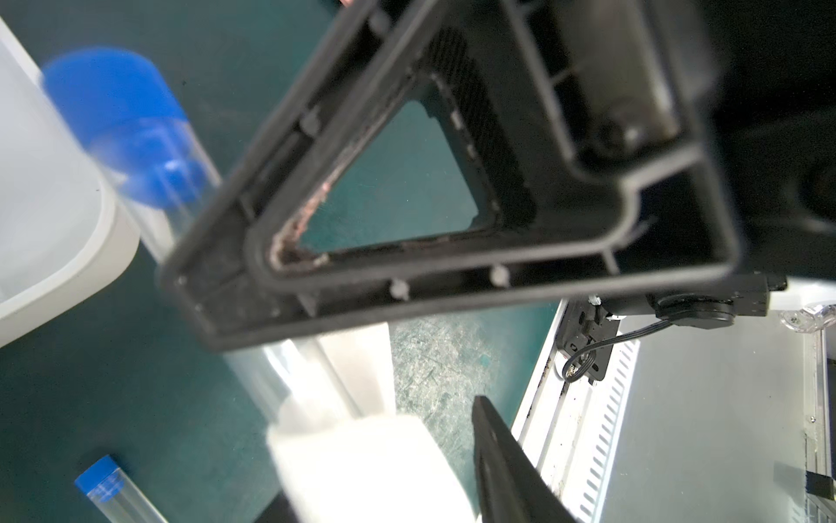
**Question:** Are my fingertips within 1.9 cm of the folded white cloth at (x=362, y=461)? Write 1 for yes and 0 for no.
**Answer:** 0

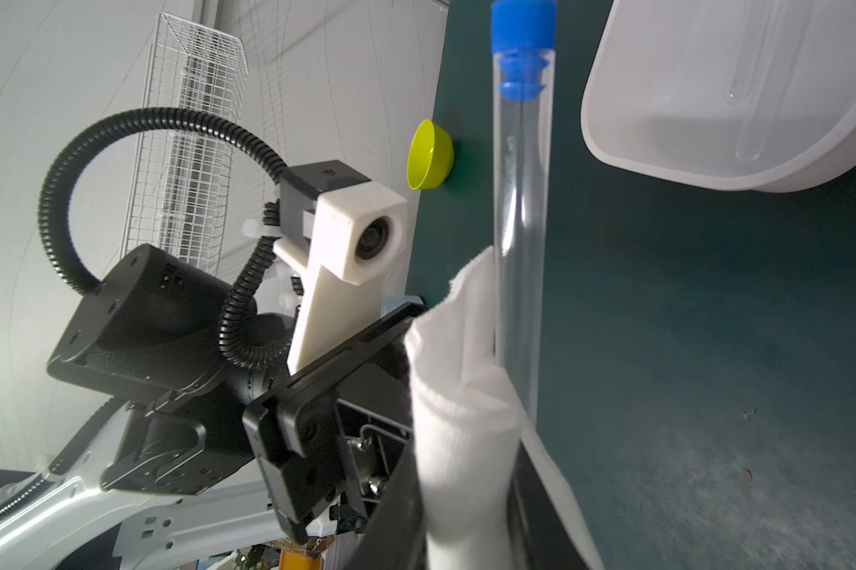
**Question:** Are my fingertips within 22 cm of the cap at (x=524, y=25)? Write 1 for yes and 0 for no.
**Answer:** 1

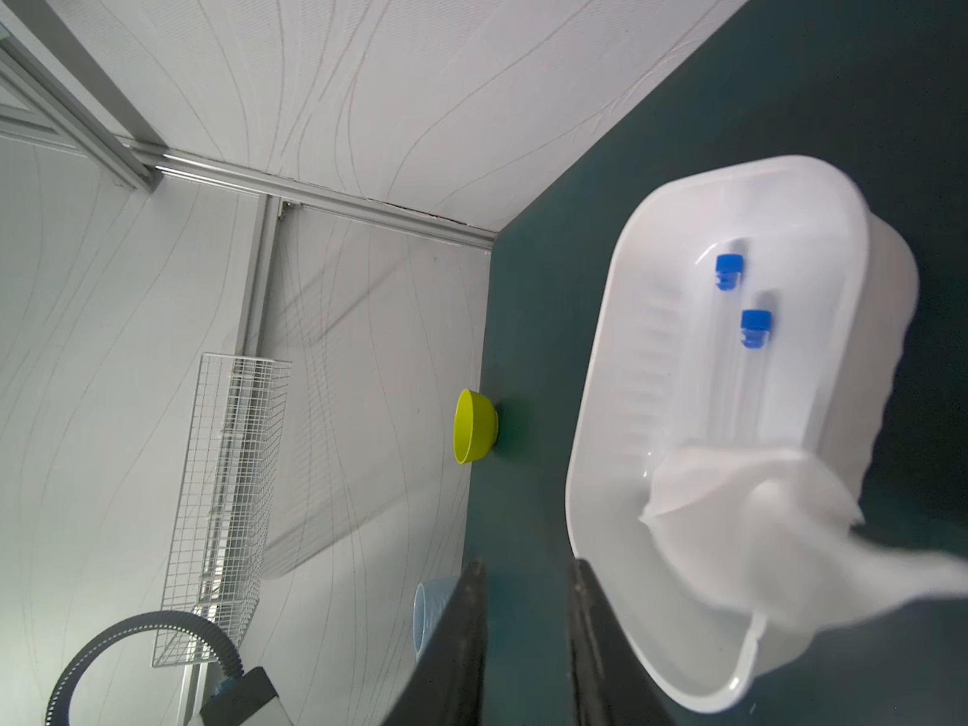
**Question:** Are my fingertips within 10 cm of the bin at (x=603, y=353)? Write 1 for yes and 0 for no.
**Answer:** 0

